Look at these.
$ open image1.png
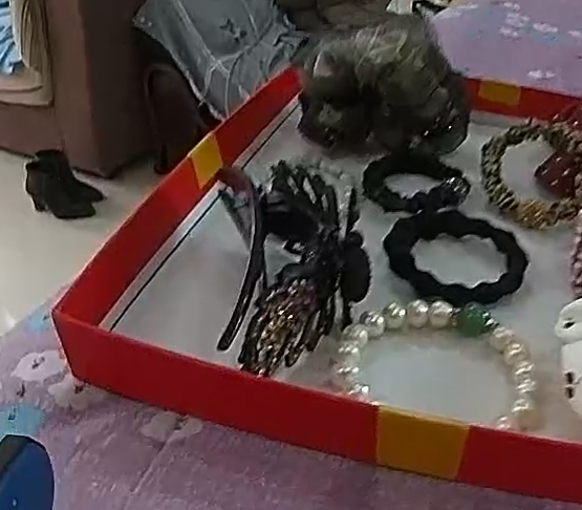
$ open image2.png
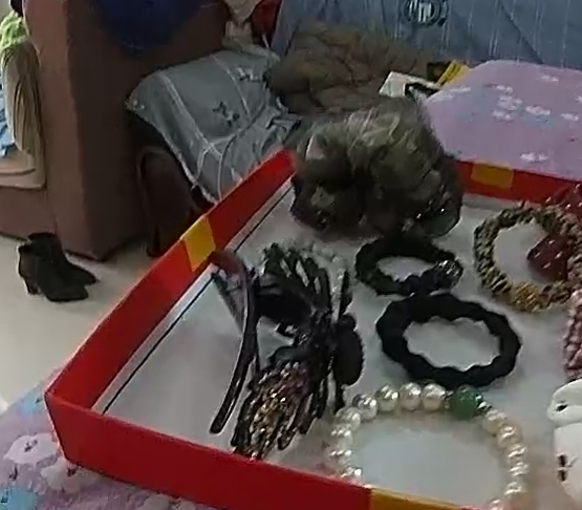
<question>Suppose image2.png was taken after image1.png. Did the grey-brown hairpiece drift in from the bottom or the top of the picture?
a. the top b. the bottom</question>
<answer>a.</answer>
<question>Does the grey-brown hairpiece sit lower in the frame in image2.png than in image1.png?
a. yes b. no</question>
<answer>a.</answer>
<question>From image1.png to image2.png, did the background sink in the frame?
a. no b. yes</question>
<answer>b.</answer>
